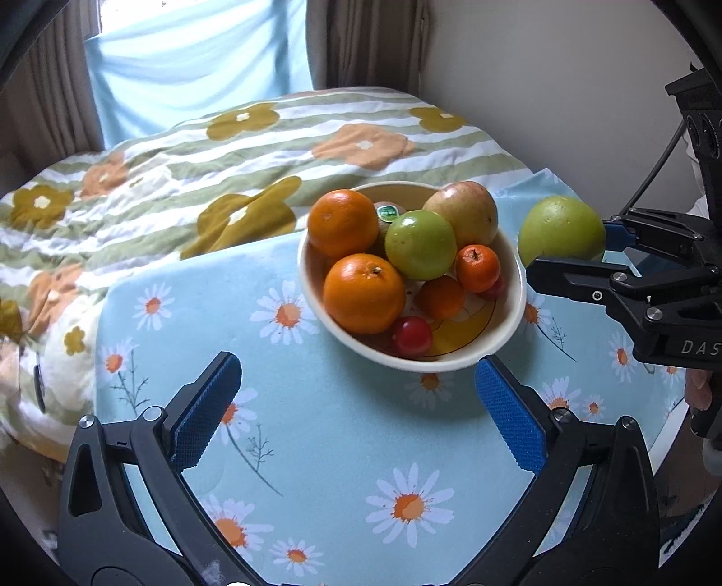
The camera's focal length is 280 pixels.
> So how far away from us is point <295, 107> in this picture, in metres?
approx. 0.836 m
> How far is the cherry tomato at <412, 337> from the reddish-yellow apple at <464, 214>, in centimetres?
approx. 10.6 cm
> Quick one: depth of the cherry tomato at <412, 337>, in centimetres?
approx. 18.5 cm
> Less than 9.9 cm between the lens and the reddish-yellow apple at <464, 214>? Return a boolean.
false
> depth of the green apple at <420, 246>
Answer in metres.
approx. 0.186 m
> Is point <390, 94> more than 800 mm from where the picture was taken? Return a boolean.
true
